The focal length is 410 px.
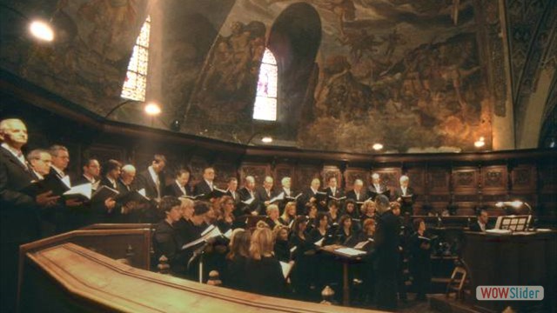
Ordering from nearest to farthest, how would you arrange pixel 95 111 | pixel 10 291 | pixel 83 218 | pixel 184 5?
1. pixel 10 291
2. pixel 83 218
3. pixel 95 111
4. pixel 184 5

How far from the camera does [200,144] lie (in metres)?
13.1

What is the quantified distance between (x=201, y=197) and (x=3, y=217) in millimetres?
4165

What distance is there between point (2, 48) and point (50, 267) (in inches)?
261

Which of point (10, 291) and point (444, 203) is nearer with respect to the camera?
point (10, 291)

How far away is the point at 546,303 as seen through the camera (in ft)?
20.6

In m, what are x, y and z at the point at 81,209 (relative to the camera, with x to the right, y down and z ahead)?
(-2.61, 0.70, 5.38)

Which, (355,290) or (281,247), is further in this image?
(355,290)

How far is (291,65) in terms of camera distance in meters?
17.0

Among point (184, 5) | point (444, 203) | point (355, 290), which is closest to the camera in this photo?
point (355, 290)

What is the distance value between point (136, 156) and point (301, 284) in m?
6.24

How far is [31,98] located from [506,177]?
1543cm

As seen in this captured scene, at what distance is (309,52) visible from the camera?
16.9 metres

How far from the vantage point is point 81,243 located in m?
4.00

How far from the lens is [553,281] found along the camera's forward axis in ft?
21.1

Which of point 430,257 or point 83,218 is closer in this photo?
point 83,218

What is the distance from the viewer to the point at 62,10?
854 centimetres

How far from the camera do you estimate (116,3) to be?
10.2 m

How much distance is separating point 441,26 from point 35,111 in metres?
14.9

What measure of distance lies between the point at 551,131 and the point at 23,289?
21823 millimetres

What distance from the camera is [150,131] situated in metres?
11.2

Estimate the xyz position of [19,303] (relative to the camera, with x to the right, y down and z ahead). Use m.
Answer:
(-2.06, 1.17, 3.23)

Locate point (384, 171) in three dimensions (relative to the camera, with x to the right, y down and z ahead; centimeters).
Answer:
(439, 63, 1686)
